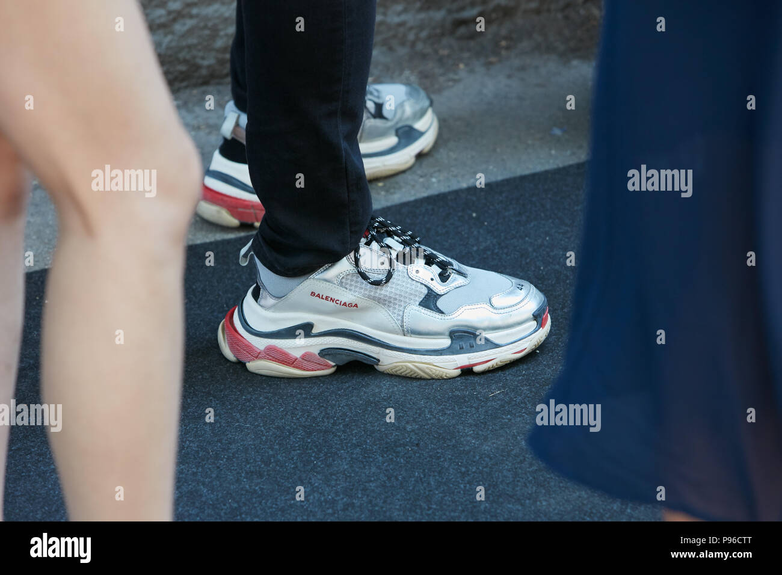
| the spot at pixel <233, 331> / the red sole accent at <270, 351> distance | 46 mm |
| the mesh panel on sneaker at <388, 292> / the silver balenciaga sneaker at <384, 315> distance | 24 mm |
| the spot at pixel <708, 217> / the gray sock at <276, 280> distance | 504 mm |
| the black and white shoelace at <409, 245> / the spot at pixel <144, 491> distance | 456 mm |
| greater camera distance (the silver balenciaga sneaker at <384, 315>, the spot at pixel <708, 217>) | The silver balenciaga sneaker at <384, 315> |
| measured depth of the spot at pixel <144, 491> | 829 mm |
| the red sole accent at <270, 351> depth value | 1204 mm |
